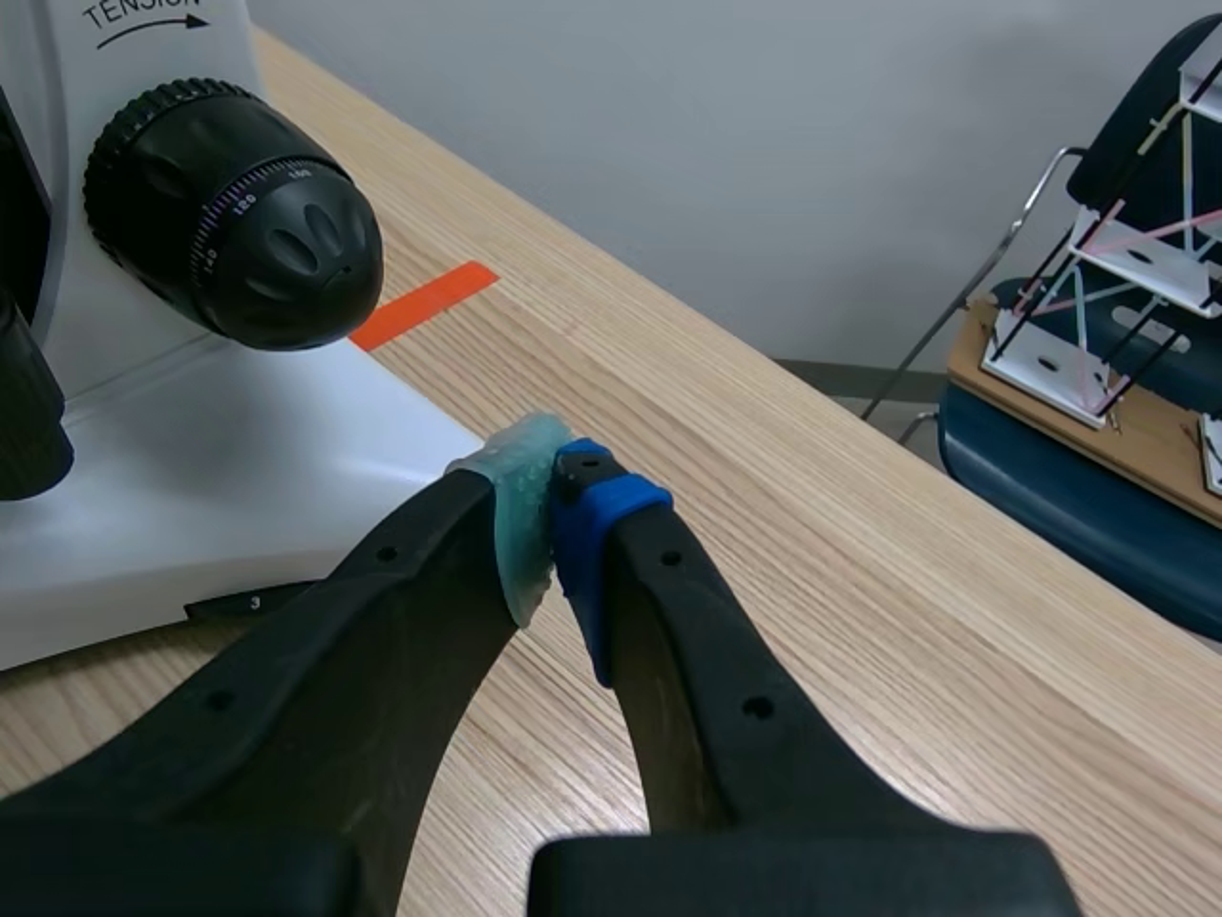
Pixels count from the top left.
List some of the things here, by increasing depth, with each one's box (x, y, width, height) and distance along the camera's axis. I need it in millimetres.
- white microscope: [0, 0, 479, 669], 220 mm
- orange tape strip: [351, 262, 147, 90], 389 mm
- dark blue chair: [938, 384, 284, 256], 848 mm
- white tensegrity structure: [981, 27, 241, 468], 861 mm
- dark blue chair: [861, 13, 361, 407], 899 mm
- brown wooden board: [949, 300, 273, 227], 937 mm

